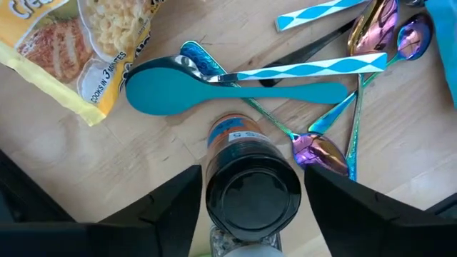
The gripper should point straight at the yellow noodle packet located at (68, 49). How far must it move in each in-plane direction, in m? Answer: left 0.106 m, up 0.054 m
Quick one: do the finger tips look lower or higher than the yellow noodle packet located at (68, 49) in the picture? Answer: lower
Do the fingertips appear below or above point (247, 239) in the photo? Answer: above
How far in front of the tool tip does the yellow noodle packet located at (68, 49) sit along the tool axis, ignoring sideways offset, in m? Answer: ~0.046 m
